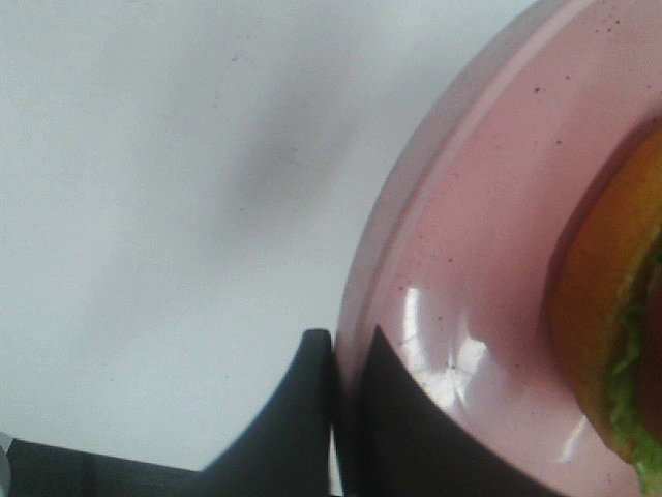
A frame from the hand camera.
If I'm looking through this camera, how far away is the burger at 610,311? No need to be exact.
About 5 inches.

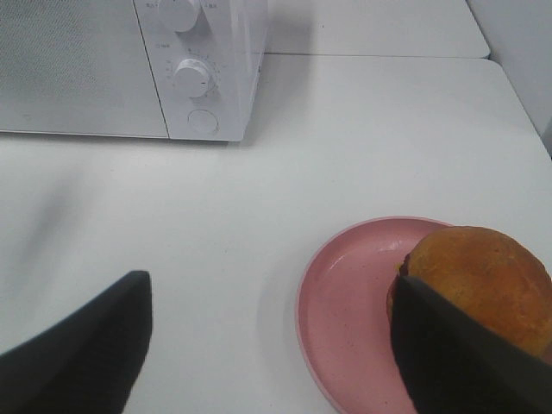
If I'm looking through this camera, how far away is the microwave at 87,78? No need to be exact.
About 19 inches.

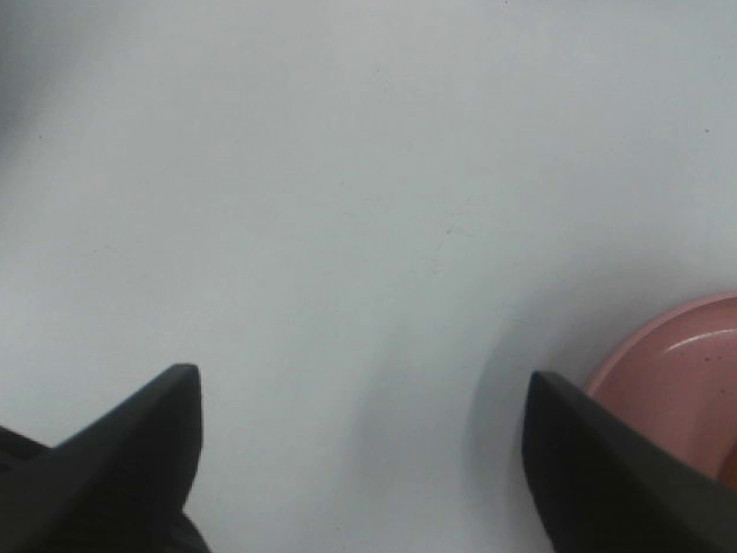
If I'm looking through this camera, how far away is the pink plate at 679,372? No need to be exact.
About 11 inches.

